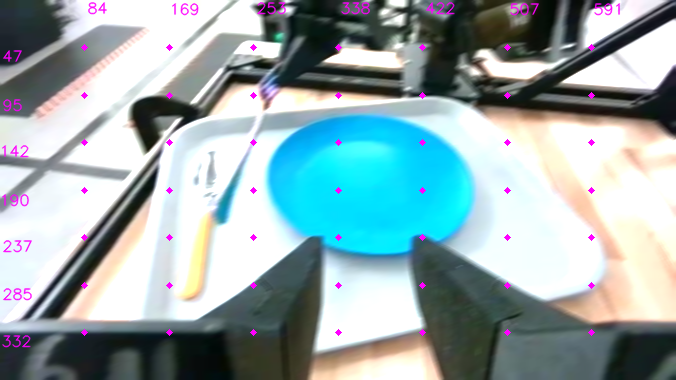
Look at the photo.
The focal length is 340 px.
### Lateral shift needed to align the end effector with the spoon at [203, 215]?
Left by 163 mm

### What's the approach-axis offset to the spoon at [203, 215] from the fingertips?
251 mm

